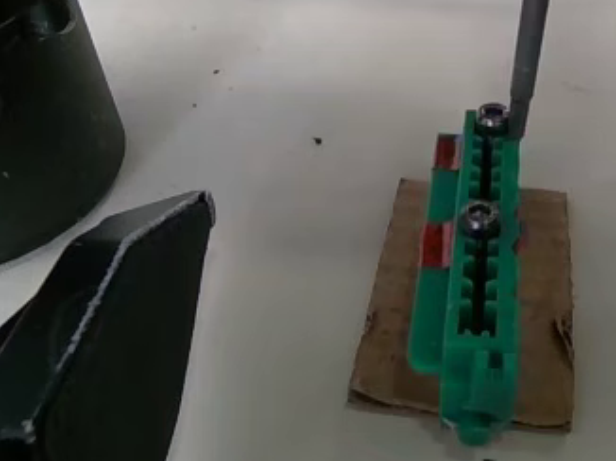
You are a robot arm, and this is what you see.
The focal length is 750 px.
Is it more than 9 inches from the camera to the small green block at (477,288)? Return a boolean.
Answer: False
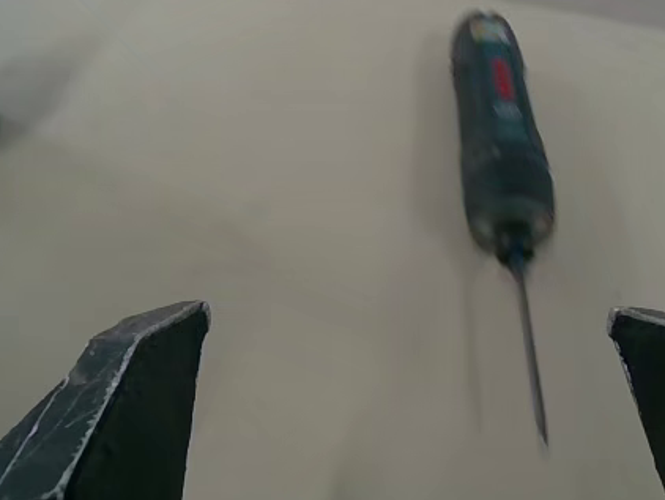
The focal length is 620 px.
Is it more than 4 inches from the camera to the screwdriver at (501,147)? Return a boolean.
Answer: True
